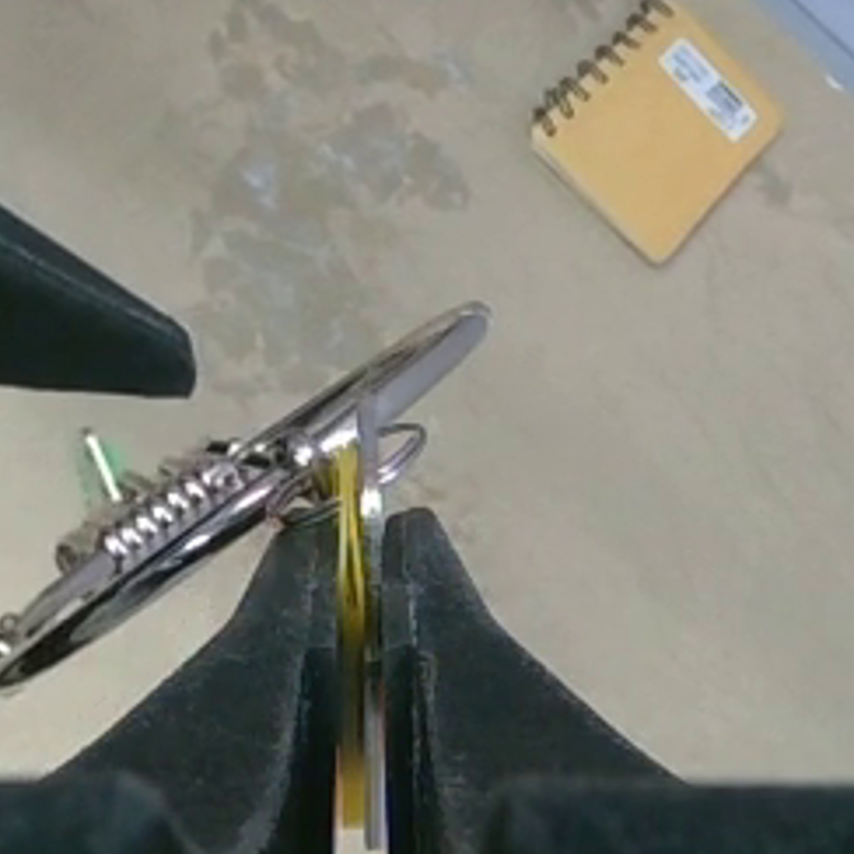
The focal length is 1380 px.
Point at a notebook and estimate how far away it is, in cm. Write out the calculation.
Position in the image: (656, 120)
Opposite edges: (586, 59), (726, 191)
Apparent span = √((726 − 586)² + (191 − 59)²) = 192 px
True span ≈ 8.5 cm
Depth = focal length × true span / apparent span = 1380 × 8.5 / 192 = 61.1 cm
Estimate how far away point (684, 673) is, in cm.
55.8
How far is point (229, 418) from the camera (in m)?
0.531
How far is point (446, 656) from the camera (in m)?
0.099
